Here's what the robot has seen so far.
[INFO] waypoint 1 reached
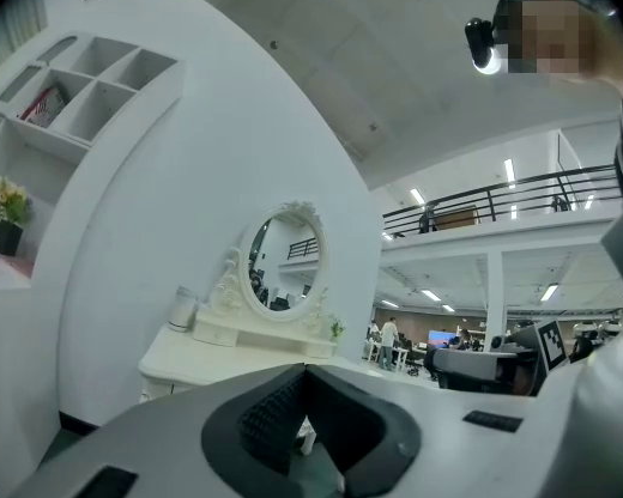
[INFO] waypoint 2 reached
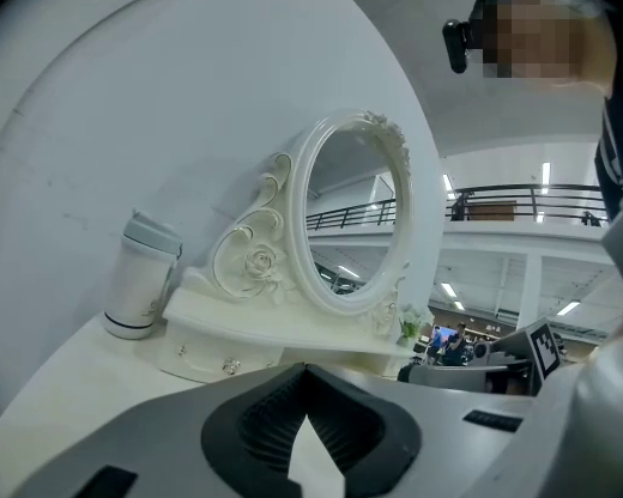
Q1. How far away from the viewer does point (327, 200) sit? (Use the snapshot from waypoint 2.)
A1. ~0.52 m

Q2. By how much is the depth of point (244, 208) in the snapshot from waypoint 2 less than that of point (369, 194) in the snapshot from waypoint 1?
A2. 1.31 m

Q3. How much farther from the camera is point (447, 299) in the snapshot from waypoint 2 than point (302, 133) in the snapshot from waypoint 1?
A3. 4.11 m

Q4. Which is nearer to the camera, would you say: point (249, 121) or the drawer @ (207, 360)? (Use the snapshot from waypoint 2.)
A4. The drawer @ (207, 360)

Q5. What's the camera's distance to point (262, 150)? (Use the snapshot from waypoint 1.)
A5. ~1.06 m

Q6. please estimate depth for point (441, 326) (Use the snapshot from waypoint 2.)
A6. ~5.91 m

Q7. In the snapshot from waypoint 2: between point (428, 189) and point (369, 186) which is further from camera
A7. Point (428, 189)

